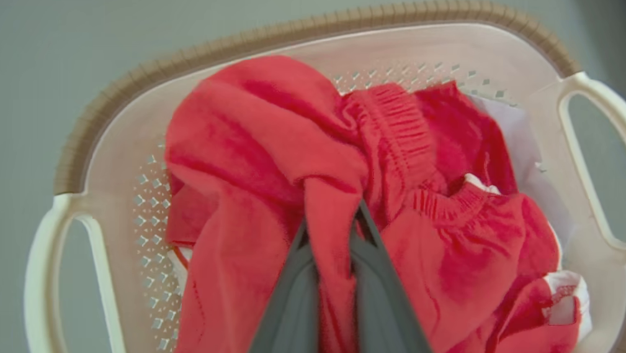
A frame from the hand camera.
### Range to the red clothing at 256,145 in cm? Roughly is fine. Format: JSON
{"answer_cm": 11}

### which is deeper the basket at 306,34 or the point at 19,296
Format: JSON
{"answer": "point at 19,296"}

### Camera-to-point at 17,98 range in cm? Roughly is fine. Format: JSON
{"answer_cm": 31}

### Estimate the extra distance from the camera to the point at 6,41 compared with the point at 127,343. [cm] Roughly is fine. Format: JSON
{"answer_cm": 15}

